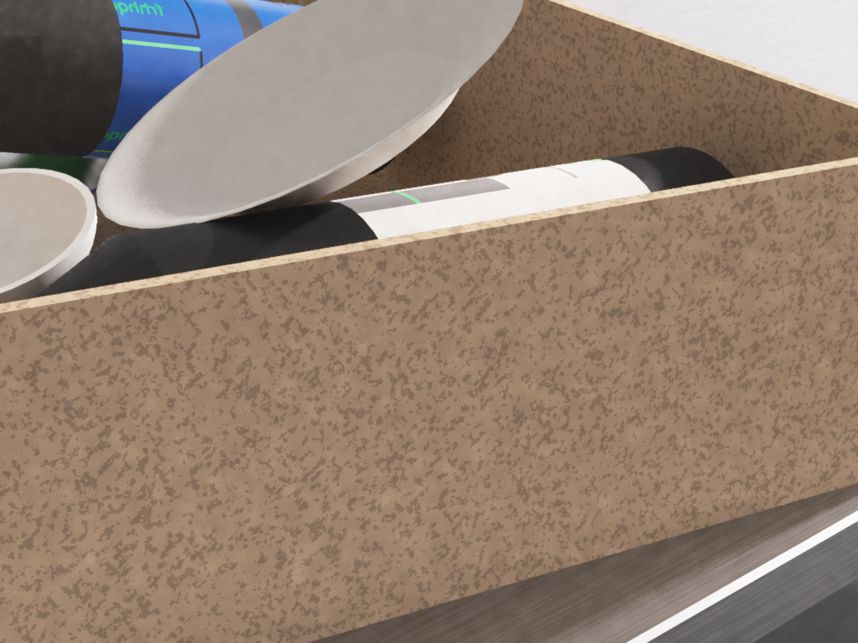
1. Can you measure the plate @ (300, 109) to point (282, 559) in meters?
0.232
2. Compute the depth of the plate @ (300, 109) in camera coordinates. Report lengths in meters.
0.722
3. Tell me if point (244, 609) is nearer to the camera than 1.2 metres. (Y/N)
Y
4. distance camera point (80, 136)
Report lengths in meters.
0.796
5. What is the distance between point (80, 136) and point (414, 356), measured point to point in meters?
0.301
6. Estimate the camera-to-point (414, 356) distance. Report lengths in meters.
0.545
